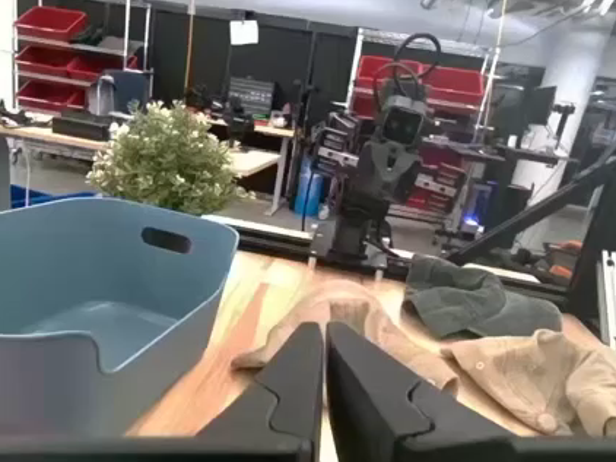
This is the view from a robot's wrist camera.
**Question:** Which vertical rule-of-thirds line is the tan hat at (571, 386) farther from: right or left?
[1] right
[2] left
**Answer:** 2

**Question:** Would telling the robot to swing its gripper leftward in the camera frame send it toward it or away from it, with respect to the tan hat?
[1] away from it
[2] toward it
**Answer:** 1

